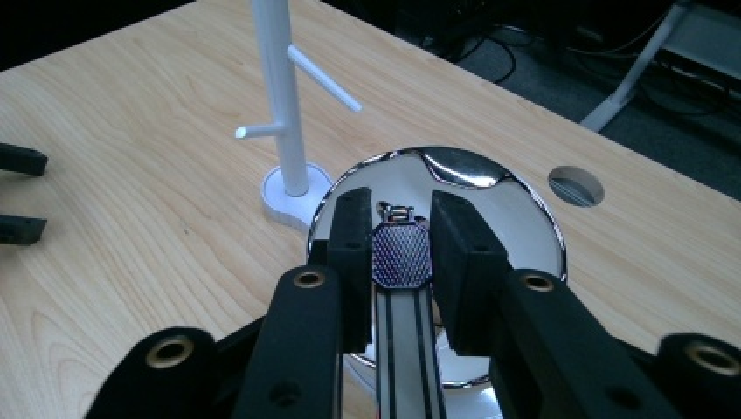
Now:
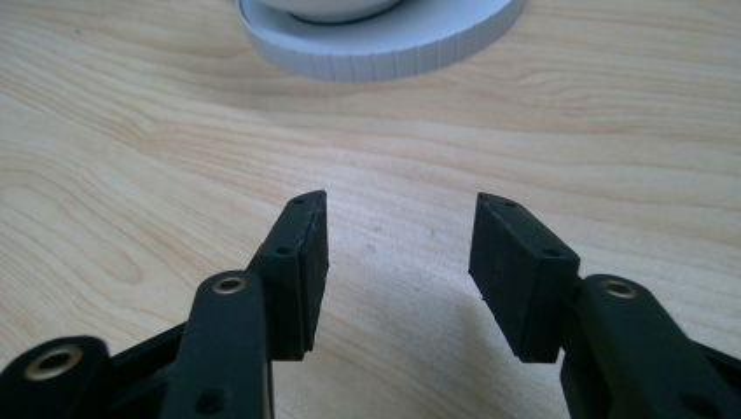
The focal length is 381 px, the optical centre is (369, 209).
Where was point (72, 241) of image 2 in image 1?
out of view
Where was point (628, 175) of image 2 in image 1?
out of view
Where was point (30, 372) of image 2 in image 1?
on the gripper
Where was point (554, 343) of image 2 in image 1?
on the gripper
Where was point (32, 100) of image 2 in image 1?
[137, 311]
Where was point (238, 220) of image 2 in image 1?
out of view
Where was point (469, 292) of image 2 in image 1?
out of view
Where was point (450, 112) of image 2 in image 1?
out of view
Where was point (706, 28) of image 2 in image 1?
out of view
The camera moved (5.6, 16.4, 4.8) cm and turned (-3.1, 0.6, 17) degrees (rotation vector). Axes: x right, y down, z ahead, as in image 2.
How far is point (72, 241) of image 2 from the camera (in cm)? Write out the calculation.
Same point in image 1: out of view, so can't triangulate
Depth ≈ 15.6 cm
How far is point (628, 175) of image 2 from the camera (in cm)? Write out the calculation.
Same point in image 1: out of view, so can't triangulate
Depth ≈ 13.7 cm
